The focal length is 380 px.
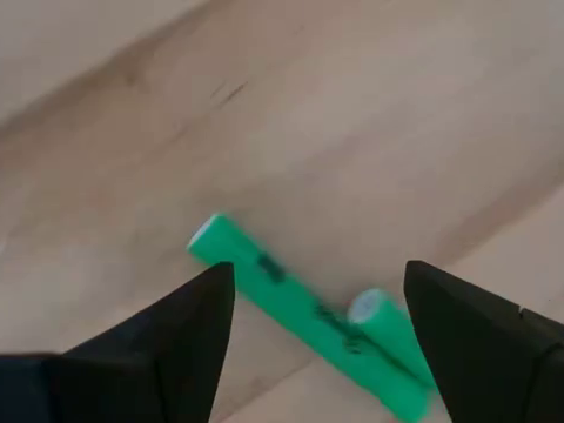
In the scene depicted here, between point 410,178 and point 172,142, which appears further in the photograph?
point 410,178

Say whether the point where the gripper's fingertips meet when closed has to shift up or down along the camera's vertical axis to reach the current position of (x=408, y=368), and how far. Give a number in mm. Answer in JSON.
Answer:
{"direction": "down", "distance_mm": 45}

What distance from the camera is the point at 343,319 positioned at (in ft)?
0.500

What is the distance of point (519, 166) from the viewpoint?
17.0cm

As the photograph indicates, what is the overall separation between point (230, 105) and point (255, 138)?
0.015m

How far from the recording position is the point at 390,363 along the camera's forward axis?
155 mm

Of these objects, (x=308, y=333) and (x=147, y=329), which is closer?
(x=147, y=329)

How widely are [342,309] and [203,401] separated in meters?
0.093

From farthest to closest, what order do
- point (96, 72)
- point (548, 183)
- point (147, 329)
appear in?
point (548, 183)
point (96, 72)
point (147, 329)

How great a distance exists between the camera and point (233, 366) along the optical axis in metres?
0.157

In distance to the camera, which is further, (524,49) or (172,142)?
(524,49)

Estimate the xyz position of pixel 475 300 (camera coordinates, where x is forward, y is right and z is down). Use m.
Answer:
(0.077, 0.040, 0.018)

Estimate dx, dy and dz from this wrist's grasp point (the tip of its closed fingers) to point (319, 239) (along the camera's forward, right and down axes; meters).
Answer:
(0.047, 0.003, -0.009)

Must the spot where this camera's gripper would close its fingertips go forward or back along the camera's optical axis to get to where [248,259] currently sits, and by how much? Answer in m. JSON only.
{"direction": "forward", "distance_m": 0.027}

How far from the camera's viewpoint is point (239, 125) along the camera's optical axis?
14.4 centimetres

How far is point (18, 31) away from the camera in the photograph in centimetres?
12.6

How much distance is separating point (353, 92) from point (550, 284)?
5.41 inches

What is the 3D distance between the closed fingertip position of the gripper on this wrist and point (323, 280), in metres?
0.051

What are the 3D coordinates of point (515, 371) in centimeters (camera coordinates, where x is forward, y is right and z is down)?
(6.2, 3.9, 2.7)

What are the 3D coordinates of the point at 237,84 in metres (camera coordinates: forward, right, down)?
(0.142, -0.016, -0.047)

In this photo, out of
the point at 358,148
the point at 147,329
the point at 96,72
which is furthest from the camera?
the point at 358,148

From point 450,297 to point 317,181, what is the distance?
8.2 cm

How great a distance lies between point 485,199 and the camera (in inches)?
6.67

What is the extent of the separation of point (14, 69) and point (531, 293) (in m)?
0.234

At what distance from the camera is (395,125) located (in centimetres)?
15.6

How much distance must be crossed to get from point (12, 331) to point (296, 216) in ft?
0.372

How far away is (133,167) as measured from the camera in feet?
0.455
